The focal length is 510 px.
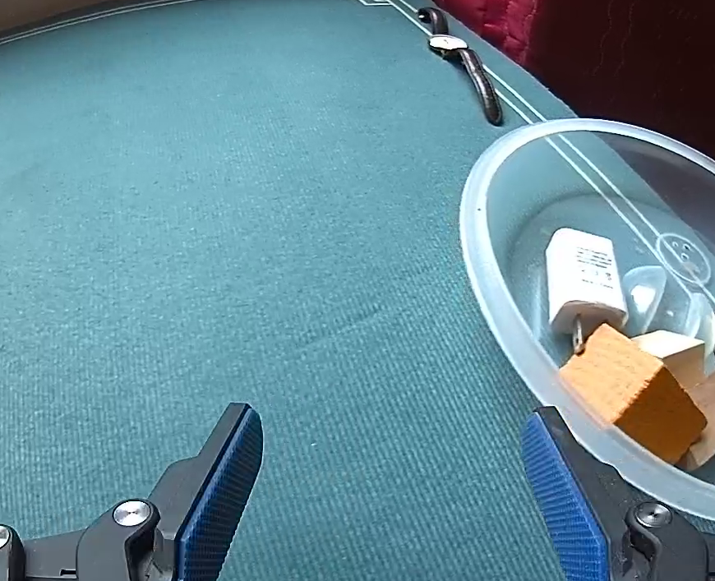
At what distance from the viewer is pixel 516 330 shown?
0.509 feet

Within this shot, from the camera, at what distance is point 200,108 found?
28.1 centimetres

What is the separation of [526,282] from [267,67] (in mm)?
225

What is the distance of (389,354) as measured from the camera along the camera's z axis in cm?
18.7

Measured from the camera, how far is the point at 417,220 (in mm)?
235

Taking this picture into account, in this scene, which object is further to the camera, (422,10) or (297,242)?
(422,10)

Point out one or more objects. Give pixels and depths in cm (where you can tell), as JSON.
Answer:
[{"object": "clear bowl", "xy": [474, 248]}, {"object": "green worktop", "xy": [159, 233], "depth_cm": 21.4}, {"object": "wristwatch", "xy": [466, 60], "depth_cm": 32.0}, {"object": "orange block", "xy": [629, 393], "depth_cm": 14.6}, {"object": "white charger", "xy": [586, 278], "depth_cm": 19.1}]

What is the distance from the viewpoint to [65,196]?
224 millimetres

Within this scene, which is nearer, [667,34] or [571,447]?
[571,447]

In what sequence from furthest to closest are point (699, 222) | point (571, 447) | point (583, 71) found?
1. point (583, 71)
2. point (699, 222)
3. point (571, 447)

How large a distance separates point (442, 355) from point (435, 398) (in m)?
0.02

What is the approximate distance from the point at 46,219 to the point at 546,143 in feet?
0.85

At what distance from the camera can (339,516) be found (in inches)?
5.81

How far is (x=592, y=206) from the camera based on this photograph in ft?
0.84

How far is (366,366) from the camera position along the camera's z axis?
0.602 ft

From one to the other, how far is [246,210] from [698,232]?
0.849ft

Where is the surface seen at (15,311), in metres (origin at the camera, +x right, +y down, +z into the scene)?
(-0.145, 0.010, 0.179)

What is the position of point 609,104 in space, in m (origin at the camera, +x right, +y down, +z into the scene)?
(0.235, -0.175, 0.411)
